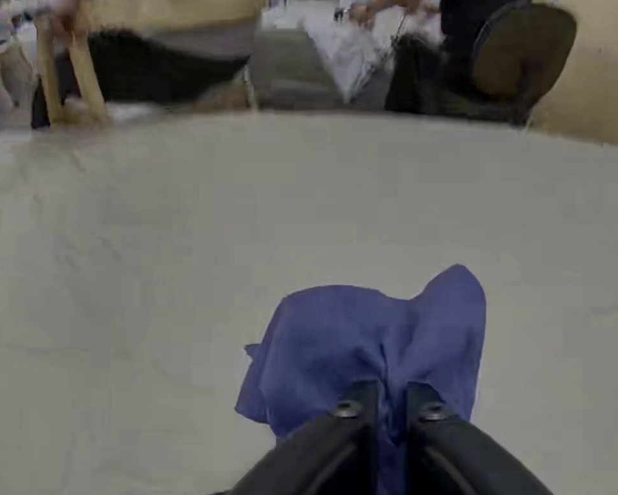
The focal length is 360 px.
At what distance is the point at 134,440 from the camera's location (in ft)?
0.770

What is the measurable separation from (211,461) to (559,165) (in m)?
0.769

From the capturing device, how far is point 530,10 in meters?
0.797

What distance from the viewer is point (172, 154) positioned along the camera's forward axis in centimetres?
53.1

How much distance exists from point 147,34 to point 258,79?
37.27 inches

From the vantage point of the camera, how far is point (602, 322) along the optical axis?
0.313 meters

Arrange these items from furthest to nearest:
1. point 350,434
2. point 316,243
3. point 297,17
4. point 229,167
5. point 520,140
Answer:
1. point 297,17
2. point 520,140
3. point 229,167
4. point 316,243
5. point 350,434

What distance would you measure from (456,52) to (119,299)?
120.4cm

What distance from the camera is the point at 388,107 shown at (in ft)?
5.278

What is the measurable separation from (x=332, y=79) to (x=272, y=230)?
52.18 inches

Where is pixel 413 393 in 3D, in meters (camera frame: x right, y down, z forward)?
(0.027, 0.040, 0.092)

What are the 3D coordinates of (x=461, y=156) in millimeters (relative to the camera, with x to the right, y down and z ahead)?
(265, -162, 590)

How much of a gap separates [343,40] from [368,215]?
127.8 centimetres

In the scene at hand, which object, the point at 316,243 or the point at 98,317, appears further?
the point at 316,243

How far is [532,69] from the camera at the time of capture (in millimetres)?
960

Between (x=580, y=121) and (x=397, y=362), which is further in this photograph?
(x=580, y=121)

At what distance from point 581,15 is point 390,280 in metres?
2.083

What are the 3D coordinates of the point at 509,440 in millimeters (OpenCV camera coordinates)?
(149, 158, 232)

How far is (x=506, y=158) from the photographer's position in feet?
1.994

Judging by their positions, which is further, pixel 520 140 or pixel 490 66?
pixel 490 66

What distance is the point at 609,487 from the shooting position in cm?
18.3

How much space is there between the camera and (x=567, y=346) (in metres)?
0.294

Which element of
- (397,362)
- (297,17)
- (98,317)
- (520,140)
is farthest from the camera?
(297,17)
